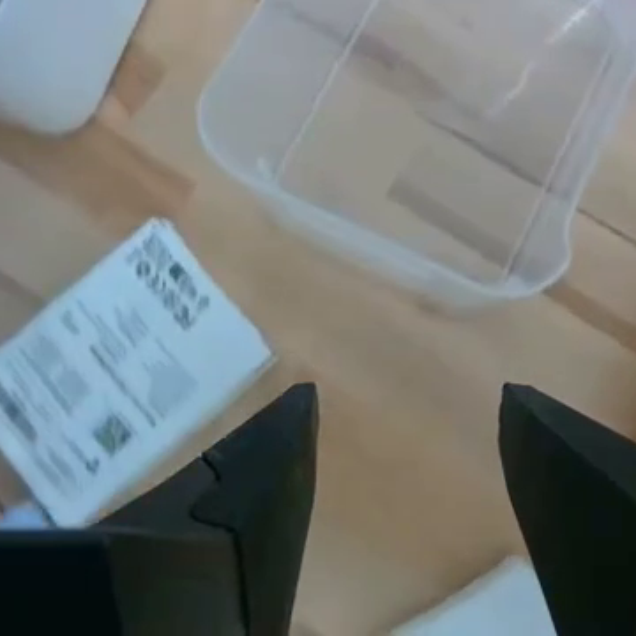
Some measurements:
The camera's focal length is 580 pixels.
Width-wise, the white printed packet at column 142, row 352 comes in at 0.110 m.
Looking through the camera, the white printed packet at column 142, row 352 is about 0.241 m away.
